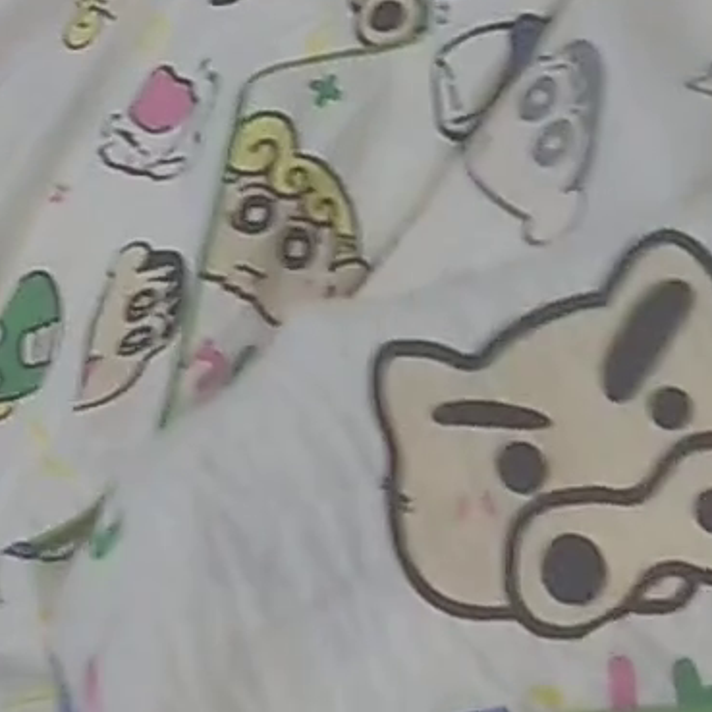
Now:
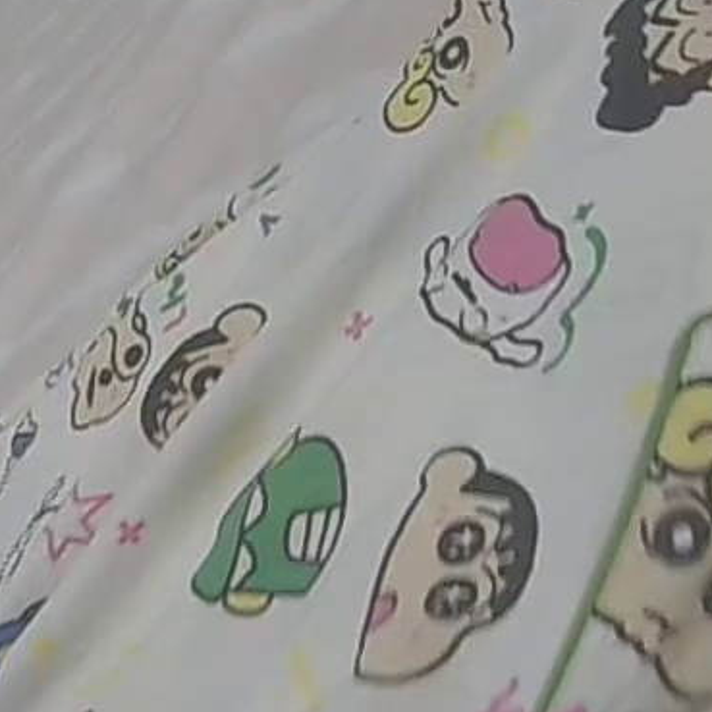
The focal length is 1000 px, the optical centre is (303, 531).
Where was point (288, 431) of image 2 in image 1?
[15, 278]
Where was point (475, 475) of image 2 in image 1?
[146, 258]
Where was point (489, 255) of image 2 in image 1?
[144, 113]
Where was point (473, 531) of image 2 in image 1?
[148, 294]
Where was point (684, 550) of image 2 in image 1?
[258, 222]
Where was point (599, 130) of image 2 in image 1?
[212, 7]
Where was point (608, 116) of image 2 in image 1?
out of view
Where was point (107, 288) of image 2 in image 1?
out of view
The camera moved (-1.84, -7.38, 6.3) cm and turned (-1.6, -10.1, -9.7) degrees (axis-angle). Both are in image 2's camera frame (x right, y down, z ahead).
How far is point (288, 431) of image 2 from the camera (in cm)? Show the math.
In image 1: (15, 278)
Lens distortion: too large to triangulate
Depth by eye ≈ 25.5 cm
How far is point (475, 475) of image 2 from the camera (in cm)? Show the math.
In image 1: (146, 258)
Lens distortion: small
With the camera's turn undone = (146, 258) rotated by (1.6, 10.1, 9.7) degrees = (373, 222)
Shift in y = 222 - 475 = -253 px
Pixels from centre = 222 - 531 = -309 px
Depth = (focal length · move down - pixels from centre · move ahead) / shift = (1000 · (-7.38) - (-309) · 6.3) / (-253) = (-7380 - (-1946.7)) / (-253) = -5433.3 / (-253) = 21.5 cm
